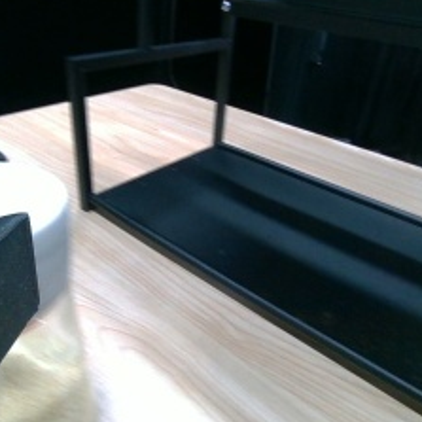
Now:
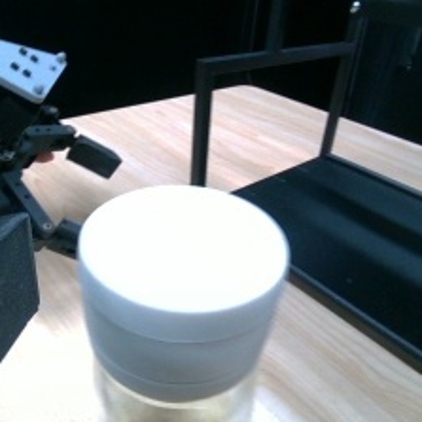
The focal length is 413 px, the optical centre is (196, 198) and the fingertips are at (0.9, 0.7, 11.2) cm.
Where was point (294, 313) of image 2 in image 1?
[168, 284]
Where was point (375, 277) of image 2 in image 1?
[248, 248]
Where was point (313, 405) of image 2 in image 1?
[174, 360]
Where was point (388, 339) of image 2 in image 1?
[253, 302]
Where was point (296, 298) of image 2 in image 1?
[171, 270]
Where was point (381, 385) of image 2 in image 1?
[237, 336]
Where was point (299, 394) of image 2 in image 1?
[164, 352]
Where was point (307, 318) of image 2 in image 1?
[180, 288]
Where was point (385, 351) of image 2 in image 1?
[248, 310]
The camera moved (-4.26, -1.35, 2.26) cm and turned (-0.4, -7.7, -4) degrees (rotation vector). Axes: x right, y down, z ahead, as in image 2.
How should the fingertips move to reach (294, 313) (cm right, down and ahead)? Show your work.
In image 1: (168, 284)
Lens distortion: small
With the camera's turn undone = (168, 284) rotated by (0.4, 7.7, 4) degrees = (218, 281)
Shift in x = 218 − 294 = -76 px
Pixels from centre = 218 − 196 = 22 px
Depth = (focal length × move right − pixels from centre × move ahead) / shift = (413 × (-4.26) − 22 × 2.26) / (-76) = (-1759.38 − 49.72) / (-76) = -1809.1 / (-76) = 23.8 cm
Right of the camera = (x − centre x) × depth / focal length = (294 − 196) × 23.8 / 413 = 5.6 cm
Down from the camera = (y − centre y) × depth / focal length = (313 − 198) × 23.8 / 413 = 6.6 cm
From the fingertips = (right, down, depth) − fingertips = (5.6, 6.6, 23.8) − (0.9, 0.7, 11.2) = (4.7, 5.9, 12.6) cm
Between the fingers? no
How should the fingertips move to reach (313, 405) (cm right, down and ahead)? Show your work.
In image 1: (174, 360)
Lens distortion: small
With the camera's turn undone = (174, 360) rotated by (0.4, 7.7, 4) degrees = (218, 357)
Shift in x = 218 − 313 = -95 px
Pixels from centre = 218 − 196 = 22 px
Depth = (focal length × move right − pixels from centre × move ahead) / shift = (413 × (-4.26) − 22 × 2.26) / (-95) = (-1759.38 − 49.72) / (-95) = -1809.1 / (-95) = 19.0 cm
Right of the camera ≈ 5.5 cm
Down from the camera ≈ 9.6 cm
From the fingertips = (right, down, depth) − fingertips = (5.5, 9.6, 19.0) − (0.9, 0.7, 11.2) = (4.6, 8.9, 7.8) cm
Between the fingers? no
